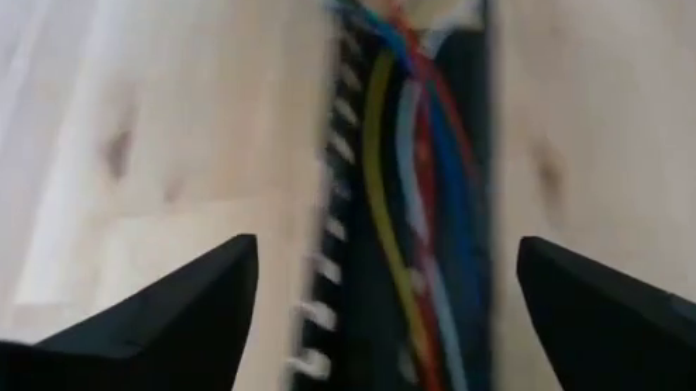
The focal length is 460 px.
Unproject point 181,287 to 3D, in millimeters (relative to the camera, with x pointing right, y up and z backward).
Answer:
(-27, -15, -76)

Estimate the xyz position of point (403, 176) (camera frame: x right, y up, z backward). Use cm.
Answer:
(2.1, 0.7, -17.1)

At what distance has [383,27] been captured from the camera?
0.199 meters

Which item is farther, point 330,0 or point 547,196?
point 330,0

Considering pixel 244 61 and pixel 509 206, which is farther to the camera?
pixel 244 61

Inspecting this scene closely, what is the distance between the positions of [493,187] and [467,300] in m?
0.040

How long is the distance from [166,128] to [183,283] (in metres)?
0.154

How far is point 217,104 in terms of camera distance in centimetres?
20.9

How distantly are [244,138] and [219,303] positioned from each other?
12.6cm

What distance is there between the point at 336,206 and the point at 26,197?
16.0 centimetres

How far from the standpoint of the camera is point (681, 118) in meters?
0.150

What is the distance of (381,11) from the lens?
202 millimetres

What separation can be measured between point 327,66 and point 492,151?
3.20 inches

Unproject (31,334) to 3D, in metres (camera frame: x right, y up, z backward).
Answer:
(-0.133, -0.058, -0.193)

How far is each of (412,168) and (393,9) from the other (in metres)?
0.079

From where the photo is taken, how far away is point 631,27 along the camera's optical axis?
0.166 m

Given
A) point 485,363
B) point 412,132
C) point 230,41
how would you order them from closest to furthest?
point 485,363 < point 412,132 < point 230,41

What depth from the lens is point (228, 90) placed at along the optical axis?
0.689ft

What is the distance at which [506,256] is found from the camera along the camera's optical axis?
0.151 metres

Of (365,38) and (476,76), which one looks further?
(365,38)

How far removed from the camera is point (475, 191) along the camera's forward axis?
161mm

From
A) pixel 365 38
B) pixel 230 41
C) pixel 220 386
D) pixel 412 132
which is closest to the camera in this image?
pixel 220 386

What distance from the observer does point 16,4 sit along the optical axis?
0.285 meters
